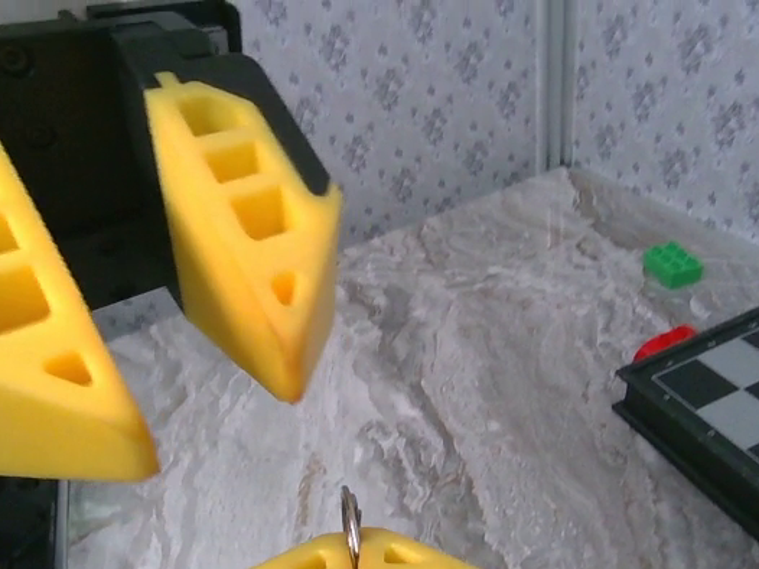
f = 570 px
* **the green block span across:** 2.0 in.
